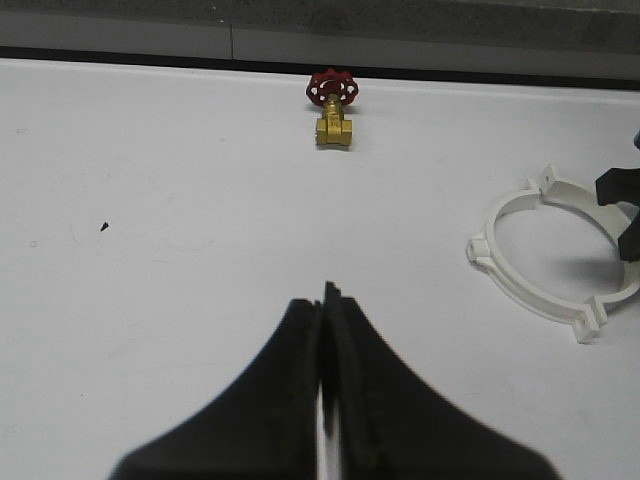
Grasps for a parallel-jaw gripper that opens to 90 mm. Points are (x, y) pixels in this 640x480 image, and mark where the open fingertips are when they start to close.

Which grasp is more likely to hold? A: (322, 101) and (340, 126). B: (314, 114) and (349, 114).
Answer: B

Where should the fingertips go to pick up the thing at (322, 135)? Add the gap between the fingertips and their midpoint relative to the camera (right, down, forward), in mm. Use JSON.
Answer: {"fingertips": [[310, 114], [352, 113]], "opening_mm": 42, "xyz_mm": [10, -103, 486]}

